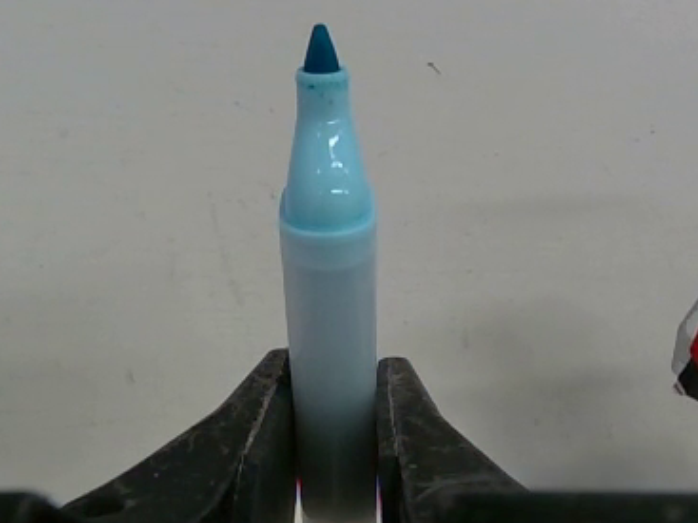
Input: Are the camera and the point at column 322, row 206 separated by more than 8.4 in?
A. No
B. Yes
Output: A. No
Input: Which is further into the scene, the point at column 645, row 191 or the light-blue uncapped plastic marker near column 328, row 263?
A. the point at column 645, row 191
B. the light-blue uncapped plastic marker near column 328, row 263
Output: A. the point at column 645, row 191
Input: Which is the more faraway one, the point at column 542, row 67 or the point at column 134, row 379?
A. the point at column 134, row 379
B. the point at column 542, row 67
Output: B. the point at column 542, row 67
Input: Checking: how far is the point at column 101, row 407 from my camera right now?
A. 20.0 in
B. 5.5 in
C. 8.5 in
D. 13.1 in
Output: D. 13.1 in
Input: Depth comparison between the point at column 501, row 156 and the point at column 601, row 16: which is farther?
A. the point at column 601, row 16
B. the point at column 501, row 156
Output: A. the point at column 601, row 16
Input: How far apart are the light-blue uncapped plastic marker near column 328, row 263 and the point at column 501, row 156 in real space, point to point?
A. 4.1 in
B. 7.6 in
C. 14.0 in
D. 25.9 in
Output: C. 14.0 in
